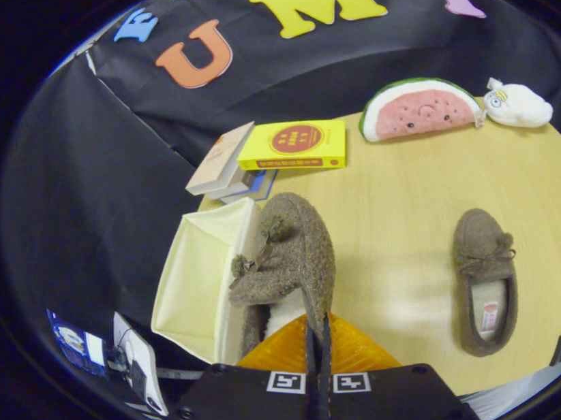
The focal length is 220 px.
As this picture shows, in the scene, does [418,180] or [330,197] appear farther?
[330,197]

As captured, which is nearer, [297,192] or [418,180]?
[418,180]

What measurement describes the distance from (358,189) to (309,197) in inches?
4.38

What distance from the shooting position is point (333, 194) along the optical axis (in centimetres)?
45.1

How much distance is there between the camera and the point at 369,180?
1.382ft

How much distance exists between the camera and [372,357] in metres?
0.071

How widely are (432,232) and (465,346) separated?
21.7cm

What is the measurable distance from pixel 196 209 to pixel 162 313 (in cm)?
89.3

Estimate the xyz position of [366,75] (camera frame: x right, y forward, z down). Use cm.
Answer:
(25.3, 56.3, -53.1)

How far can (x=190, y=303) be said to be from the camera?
0.379 metres

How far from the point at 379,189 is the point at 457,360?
0.376 metres

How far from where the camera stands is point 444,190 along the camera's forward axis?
1.027 feet

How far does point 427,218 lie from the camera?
0.305m

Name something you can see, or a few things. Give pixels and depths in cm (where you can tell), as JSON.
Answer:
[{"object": "white plush toy", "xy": [517, 103]}, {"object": "open cream storage box", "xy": [195, 285], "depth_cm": 40.6}, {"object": "brown fuzzy slipper", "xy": [297, 255]}, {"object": "watermelon-slice plush", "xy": [419, 109], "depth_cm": 35.6}, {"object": "yellow book", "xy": [295, 144], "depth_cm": 52.0}, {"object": "yellow wooden table", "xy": [416, 193], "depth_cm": 34.5}]

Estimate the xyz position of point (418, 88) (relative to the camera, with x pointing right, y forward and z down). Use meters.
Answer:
(0.278, 0.337, -0.316)

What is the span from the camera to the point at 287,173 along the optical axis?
1.904ft

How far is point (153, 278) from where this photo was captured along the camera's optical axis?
915 millimetres

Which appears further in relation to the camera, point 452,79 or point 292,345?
point 452,79
